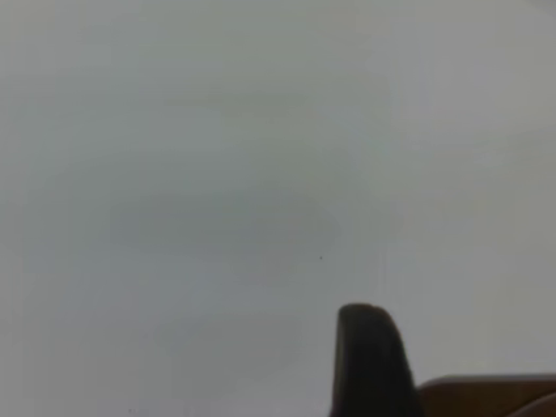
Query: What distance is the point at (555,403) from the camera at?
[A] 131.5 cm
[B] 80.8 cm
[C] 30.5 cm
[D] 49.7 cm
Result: A
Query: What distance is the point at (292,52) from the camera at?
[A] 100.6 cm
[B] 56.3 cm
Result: B
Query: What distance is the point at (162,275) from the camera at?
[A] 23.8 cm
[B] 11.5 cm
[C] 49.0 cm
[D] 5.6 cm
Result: C
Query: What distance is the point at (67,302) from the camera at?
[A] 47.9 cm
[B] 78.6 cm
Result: A
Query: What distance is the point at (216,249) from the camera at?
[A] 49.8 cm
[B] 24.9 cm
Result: A
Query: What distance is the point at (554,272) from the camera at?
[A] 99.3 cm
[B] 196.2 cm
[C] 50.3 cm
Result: C
